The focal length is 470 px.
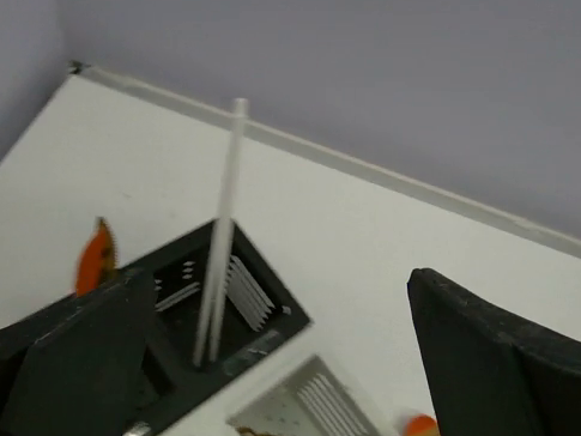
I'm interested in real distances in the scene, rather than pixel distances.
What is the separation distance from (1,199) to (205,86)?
0.260m

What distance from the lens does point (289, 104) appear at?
0.578 m

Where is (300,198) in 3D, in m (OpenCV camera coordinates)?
(0.011, -0.023, 0.552)

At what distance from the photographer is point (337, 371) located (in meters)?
0.316

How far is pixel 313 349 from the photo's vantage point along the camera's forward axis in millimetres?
321

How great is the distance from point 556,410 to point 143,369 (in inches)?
11.83

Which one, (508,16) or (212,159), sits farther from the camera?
(212,159)

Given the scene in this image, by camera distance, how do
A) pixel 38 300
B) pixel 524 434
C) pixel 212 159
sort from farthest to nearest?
pixel 212 159, pixel 38 300, pixel 524 434

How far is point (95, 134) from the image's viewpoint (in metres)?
0.532

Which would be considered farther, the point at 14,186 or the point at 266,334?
the point at 14,186

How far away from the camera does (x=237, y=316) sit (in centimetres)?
41.7

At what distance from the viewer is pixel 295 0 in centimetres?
46.6

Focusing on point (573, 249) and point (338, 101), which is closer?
point (338, 101)

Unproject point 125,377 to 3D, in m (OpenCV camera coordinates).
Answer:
(-0.045, 0.044, 0.127)

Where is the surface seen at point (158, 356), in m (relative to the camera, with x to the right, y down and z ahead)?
(-0.083, 0.088, 0.296)

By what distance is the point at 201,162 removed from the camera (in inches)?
21.50

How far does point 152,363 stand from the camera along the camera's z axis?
30.3cm

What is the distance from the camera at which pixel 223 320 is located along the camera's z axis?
1.373 feet

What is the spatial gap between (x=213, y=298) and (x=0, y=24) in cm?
35.0

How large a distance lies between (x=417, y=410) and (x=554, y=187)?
1.077ft

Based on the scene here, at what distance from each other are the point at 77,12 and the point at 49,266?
298 millimetres

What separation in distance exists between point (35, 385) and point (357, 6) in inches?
17.81

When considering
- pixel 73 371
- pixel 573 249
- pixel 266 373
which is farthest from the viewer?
pixel 573 249
